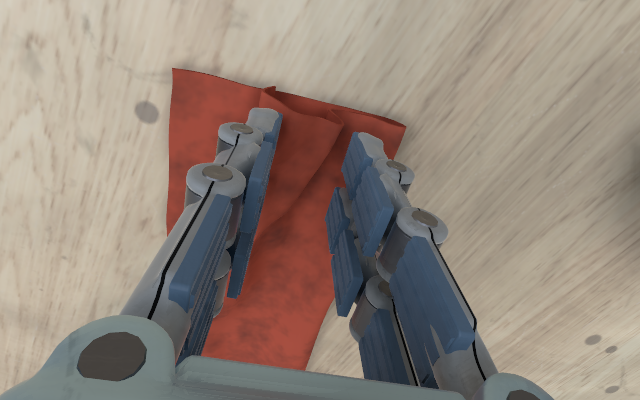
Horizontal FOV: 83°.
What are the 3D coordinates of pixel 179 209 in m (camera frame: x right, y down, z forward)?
(-0.081, 0.005, 0.208)

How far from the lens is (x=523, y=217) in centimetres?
22.2

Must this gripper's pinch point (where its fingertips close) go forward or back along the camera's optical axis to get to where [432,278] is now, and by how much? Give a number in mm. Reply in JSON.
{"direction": "back", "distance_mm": 66}

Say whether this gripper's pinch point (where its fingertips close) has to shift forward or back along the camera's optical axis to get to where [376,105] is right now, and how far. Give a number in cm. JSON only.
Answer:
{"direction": "forward", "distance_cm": 3.5}

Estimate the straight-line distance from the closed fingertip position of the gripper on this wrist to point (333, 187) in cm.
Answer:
5.9

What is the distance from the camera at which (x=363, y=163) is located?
0.442 feet

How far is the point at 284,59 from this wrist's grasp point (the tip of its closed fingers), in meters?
0.07

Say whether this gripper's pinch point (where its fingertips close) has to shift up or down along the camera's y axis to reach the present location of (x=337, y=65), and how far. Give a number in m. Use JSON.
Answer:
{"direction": "up", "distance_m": 0.061}

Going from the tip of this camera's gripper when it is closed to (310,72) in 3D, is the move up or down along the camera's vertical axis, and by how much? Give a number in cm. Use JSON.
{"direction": "up", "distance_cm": 5.8}

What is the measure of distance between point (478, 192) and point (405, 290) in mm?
141

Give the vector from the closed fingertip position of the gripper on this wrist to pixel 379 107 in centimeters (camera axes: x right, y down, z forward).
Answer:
(3.6, -4.4, 3.6)

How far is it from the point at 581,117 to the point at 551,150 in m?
0.02

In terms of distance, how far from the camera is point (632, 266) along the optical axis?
245 millimetres

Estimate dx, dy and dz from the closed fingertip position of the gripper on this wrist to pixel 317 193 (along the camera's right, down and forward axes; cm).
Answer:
(0.5, 0.0, 5.9)

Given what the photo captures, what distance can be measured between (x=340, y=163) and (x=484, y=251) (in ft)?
0.38

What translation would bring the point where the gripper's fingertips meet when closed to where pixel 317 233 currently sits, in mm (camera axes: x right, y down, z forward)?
(5, 24, 72)

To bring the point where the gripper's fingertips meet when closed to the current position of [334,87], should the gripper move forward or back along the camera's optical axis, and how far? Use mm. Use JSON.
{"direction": "forward", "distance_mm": 30}

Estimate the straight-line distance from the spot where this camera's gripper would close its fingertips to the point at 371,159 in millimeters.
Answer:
31

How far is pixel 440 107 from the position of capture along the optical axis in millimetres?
186

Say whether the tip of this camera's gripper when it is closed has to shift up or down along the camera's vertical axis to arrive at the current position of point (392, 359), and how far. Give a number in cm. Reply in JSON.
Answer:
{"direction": "down", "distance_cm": 4.5}
